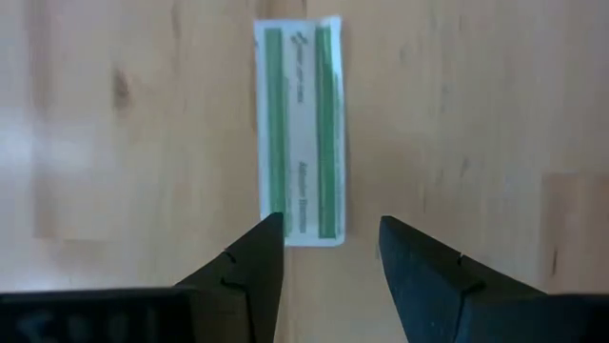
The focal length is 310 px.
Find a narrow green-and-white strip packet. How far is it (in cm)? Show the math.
Pixel: (300, 129)
Endpoints: (297, 20), (305, 246)
Size in pixels = √((305 - 297)² + (246 - 20)²) = 226 px
Actual size ≈ 9.2 cm
Depth = focal length · actual size / size in pixels = 310 · 9.2 / 226 = 12.6 cm
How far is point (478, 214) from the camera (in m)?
0.117
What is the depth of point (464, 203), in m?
0.117
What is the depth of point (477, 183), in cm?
11.6
